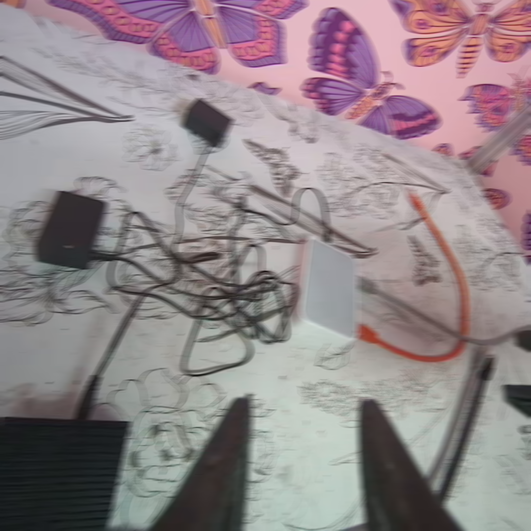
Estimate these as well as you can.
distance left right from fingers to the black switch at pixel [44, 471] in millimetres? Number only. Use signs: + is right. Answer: -138
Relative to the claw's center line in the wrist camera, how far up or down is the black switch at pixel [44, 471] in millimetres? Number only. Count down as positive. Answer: 102
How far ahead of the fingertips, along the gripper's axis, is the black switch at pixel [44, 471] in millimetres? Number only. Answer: 45
